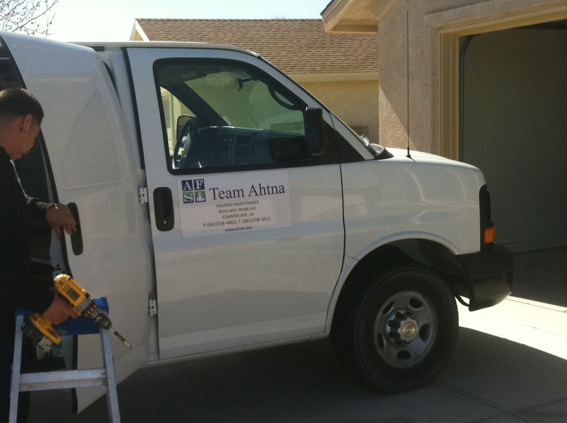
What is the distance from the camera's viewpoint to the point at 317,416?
4.95 meters

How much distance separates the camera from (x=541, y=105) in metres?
10.5

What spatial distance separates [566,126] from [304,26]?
47.7 feet

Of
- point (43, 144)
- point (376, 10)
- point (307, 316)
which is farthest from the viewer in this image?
point (376, 10)

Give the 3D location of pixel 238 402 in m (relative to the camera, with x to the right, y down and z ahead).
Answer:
(-0.30, 1.28, 5.27)

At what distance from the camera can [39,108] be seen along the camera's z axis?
3239 millimetres

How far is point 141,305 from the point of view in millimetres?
4298

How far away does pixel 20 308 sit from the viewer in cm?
310

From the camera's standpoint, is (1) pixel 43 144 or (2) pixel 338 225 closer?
(1) pixel 43 144

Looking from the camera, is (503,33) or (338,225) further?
(503,33)

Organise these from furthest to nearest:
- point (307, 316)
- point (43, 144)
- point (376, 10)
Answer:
point (376, 10), point (307, 316), point (43, 144)

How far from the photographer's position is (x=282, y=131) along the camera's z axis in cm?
483

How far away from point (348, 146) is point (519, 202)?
596cm

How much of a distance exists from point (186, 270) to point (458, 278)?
6.66ft

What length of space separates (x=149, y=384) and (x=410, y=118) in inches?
191

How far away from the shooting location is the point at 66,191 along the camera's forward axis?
12.7 ft

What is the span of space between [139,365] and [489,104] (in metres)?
6.93

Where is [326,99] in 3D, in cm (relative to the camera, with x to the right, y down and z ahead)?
(113, -300, 2132)

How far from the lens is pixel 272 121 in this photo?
16.1 ft

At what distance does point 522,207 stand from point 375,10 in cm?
312

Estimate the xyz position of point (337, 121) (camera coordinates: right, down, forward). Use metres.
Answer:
(0.33, -0.56, 4.98)

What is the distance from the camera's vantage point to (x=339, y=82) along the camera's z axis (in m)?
21.4

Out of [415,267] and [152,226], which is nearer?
[152,226]
